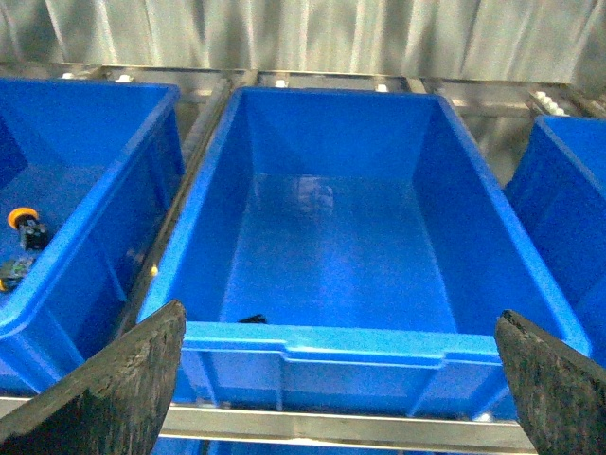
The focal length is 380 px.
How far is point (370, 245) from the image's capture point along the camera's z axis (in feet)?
2.01

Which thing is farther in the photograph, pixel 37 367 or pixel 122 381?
pixel 37 367

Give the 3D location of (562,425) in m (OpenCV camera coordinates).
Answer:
(0.054, 0.040, 0.077)

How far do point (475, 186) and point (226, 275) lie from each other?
35.4cm

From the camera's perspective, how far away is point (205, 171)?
0.48 metres

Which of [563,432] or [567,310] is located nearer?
[563,432]

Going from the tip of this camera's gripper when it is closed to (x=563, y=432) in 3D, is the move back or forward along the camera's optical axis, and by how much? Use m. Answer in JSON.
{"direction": "back", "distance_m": 0.025}

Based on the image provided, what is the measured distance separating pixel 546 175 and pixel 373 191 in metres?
0.28

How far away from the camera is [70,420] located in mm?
60

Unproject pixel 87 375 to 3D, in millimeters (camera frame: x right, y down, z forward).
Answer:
(-40, 26, 69)

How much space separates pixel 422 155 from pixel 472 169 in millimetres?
218

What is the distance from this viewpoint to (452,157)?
1.861ft

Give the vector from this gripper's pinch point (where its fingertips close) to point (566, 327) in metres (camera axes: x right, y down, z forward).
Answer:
(0.199, 0.053, 0.192)

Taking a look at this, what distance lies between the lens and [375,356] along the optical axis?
0.28 meters

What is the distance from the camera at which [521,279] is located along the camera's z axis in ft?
1.16

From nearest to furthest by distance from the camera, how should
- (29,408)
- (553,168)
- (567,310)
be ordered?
(29,408), (567,310), (553,168)

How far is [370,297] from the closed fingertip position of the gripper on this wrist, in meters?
0.44

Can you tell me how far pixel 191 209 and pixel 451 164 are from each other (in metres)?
0.39

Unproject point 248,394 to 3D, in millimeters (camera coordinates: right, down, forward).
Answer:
(-54, 160, 372)

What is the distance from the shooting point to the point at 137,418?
0.257 feet

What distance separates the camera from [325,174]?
0.76 meters

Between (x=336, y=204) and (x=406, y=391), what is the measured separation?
1.318 ft

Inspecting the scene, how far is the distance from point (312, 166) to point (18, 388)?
560 millimetres

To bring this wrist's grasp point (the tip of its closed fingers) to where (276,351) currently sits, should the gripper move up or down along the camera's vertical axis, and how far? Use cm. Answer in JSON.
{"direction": "down", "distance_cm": 7.1}

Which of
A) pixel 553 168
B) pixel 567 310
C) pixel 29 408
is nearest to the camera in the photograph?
pixel 29 408

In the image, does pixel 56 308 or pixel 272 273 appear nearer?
pixel 56 308

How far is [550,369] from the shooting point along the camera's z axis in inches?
3.13
